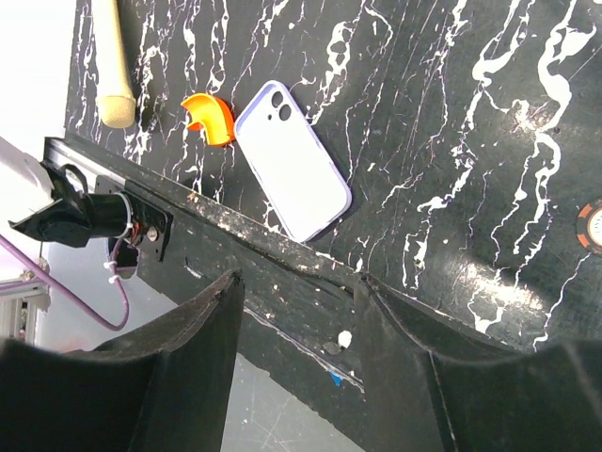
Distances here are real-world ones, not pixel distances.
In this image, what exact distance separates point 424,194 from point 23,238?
0.767 meters

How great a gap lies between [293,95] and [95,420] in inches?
13.57

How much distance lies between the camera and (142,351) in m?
0.069

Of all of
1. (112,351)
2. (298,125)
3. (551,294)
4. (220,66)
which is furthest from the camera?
(220,66)

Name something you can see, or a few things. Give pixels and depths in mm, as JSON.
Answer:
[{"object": "lilac case", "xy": [292, 160], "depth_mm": 358}]

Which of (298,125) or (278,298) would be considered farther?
(278,298)

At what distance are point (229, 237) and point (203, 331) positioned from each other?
1.131 feet

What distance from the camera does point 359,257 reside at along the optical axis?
32.5cm

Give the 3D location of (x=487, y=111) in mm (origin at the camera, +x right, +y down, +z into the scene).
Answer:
(132, -83, 259)

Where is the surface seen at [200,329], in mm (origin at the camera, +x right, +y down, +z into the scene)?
(-24, 24, 87)

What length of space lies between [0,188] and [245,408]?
350mm

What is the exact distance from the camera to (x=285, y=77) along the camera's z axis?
1.183 feet

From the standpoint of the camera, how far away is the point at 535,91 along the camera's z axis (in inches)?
9.51

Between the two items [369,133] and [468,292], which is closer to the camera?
[468,292]

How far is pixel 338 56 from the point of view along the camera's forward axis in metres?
0.326

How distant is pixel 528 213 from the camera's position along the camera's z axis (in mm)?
248

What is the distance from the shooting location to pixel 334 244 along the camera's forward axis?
33.9cm

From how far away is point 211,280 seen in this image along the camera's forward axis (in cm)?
44.7
